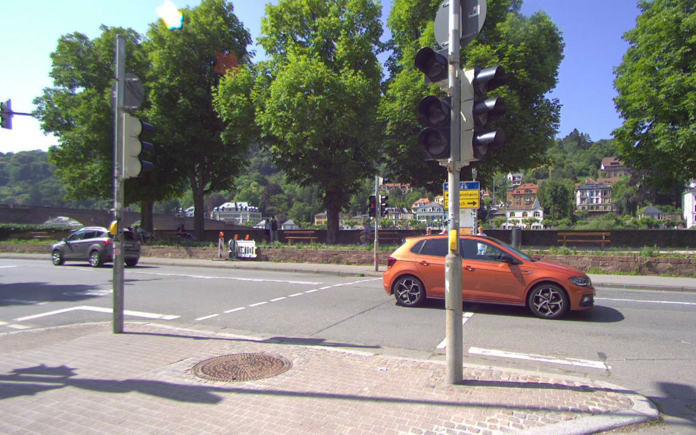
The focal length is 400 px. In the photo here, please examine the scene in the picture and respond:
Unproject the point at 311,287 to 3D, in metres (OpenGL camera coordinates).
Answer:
(-0.93, -1.75, -10.39)

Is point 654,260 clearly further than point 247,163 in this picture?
No

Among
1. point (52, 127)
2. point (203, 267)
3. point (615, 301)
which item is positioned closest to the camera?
point (615, 301)

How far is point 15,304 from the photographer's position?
8385 mm

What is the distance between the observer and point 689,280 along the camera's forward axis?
11.4m

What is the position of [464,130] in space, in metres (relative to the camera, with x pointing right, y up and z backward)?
(1.09, 0.79, -3.70)

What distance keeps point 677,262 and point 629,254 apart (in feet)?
4.68

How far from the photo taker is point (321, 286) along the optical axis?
1051 centimetres

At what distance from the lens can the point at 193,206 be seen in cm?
3033

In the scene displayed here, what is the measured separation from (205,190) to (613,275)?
89.9 ft

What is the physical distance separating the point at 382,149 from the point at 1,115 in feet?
47.4

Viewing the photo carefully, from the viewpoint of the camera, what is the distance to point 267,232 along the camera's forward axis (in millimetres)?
30486

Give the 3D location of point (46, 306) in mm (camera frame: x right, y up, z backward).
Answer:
(-5905, -1675, -8087)

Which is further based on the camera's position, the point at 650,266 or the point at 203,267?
the point at 203,267

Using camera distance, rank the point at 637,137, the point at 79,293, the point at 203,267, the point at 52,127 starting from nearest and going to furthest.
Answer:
the point at 79,293
the point at 203,267
the point at 637,137
the point at 52,127

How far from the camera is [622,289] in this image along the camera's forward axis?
10.0 meters

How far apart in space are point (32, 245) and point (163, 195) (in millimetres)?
9963

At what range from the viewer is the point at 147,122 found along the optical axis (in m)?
26.4

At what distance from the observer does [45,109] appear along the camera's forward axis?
29.2 meters

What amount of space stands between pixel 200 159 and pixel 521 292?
28.2 metres

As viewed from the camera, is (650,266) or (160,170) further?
(160,170)

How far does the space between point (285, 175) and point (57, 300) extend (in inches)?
776

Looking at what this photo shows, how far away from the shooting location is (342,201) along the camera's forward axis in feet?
83.5
